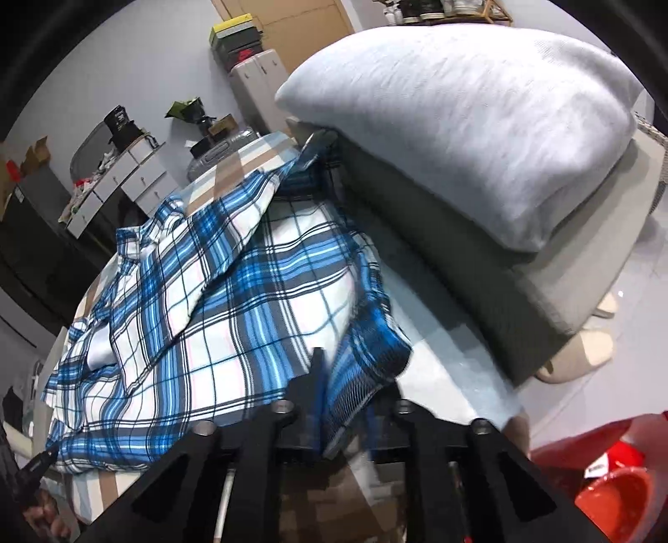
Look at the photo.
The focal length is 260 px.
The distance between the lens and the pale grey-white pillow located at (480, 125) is 6.5 centimetres.
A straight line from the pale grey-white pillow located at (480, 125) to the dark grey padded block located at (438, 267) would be 9.1 centimetres long.
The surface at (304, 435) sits 7.1 centimetres from the camera.
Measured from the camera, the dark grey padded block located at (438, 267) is 14.5 centimetres away.
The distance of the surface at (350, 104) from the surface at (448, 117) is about 6.9 centimetres.
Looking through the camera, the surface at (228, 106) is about 141.1 centimetres away.
